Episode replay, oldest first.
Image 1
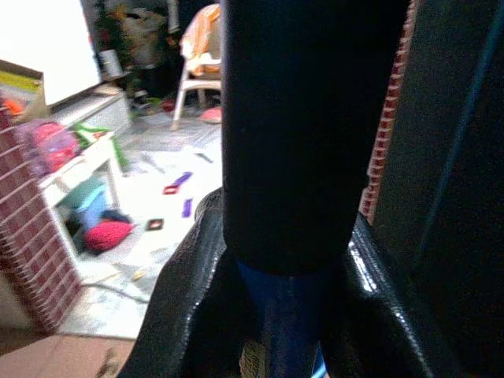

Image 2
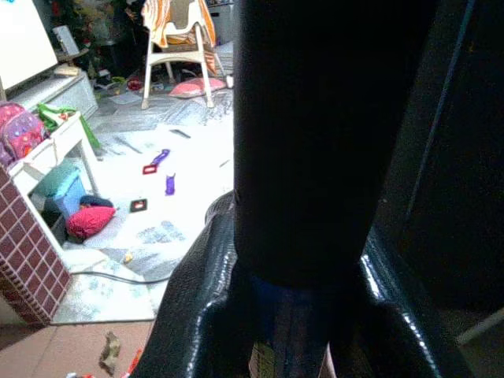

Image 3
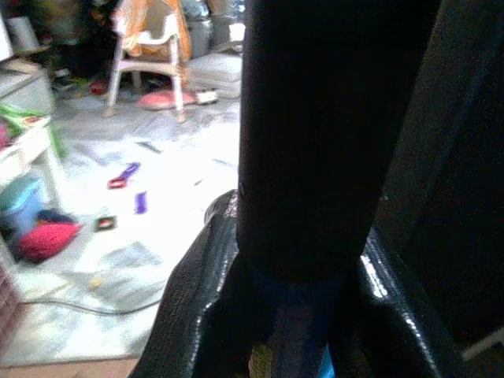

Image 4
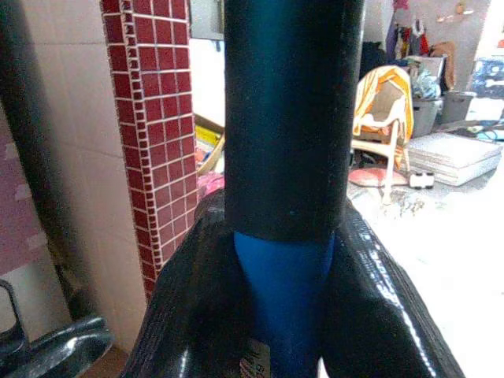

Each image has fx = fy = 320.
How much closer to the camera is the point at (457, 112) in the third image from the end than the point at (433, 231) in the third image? 0.151 m
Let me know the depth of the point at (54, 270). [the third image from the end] 1.035 m
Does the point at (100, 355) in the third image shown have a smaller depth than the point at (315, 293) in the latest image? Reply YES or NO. NO
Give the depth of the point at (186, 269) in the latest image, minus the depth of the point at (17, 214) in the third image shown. -1.064 m
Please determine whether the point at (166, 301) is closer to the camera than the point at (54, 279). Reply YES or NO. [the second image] YES
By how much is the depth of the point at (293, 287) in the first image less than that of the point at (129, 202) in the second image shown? 1.408 m
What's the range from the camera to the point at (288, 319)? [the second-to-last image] 0.065 m
